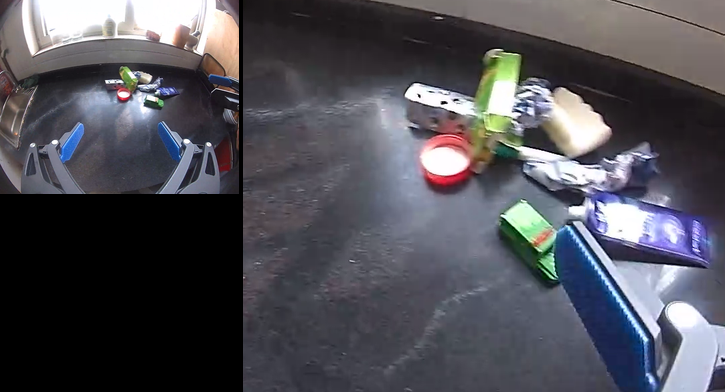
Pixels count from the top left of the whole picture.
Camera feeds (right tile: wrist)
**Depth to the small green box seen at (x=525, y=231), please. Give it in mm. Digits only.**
352

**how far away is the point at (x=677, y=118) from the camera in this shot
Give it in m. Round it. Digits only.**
0.45

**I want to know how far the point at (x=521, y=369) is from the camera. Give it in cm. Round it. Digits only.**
31

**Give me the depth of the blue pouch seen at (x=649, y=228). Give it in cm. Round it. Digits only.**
36

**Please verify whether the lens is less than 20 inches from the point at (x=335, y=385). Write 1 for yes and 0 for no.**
1

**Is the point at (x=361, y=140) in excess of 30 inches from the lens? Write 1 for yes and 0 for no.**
0

